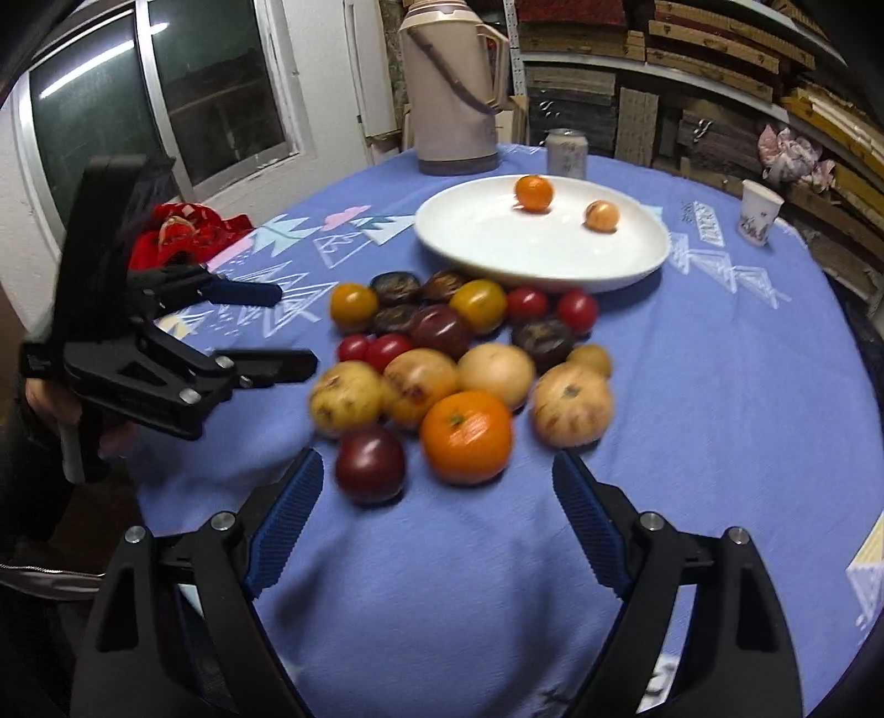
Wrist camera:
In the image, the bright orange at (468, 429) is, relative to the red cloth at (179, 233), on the right.
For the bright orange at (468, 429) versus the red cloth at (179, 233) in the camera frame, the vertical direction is down.
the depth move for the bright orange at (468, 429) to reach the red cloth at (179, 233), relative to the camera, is farther
